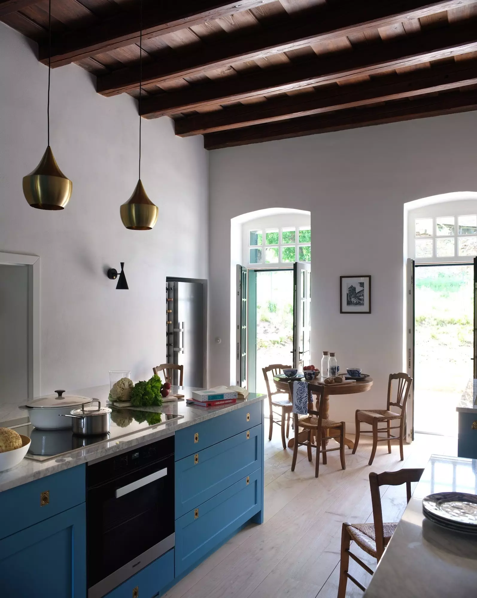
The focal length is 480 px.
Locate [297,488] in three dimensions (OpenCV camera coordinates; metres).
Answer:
(0.52, 1.68, 4.24)

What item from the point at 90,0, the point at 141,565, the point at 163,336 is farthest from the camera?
the point at 163,336

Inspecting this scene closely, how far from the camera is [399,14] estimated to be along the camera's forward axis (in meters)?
3.36

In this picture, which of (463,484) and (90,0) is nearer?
(463,484)

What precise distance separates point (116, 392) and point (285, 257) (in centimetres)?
434

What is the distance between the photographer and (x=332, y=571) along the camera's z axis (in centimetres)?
290

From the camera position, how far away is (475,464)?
6.84ft

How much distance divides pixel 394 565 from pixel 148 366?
176 inches

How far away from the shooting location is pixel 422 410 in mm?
7426

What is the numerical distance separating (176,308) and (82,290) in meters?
1.72

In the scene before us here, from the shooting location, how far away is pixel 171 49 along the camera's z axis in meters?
4.32

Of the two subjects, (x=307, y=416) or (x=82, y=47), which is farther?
(x=307, y=416)

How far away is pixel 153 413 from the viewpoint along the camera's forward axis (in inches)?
112

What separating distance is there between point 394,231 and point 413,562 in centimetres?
490

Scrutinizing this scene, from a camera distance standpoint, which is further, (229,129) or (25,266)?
(229,129)

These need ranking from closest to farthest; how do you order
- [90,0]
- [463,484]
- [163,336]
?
[463,484] < [90,0] < [163,336]

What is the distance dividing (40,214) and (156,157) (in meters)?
1.95

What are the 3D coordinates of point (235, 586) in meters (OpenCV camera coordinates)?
(-0.02, 1.65, 2.74)

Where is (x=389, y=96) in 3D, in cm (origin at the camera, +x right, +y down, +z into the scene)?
(155, -208, 489)

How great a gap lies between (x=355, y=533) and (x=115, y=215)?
3810mm

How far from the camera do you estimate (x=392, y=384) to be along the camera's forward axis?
224 inches

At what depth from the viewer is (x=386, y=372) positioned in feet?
18.9

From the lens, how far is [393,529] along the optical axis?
7.51ft
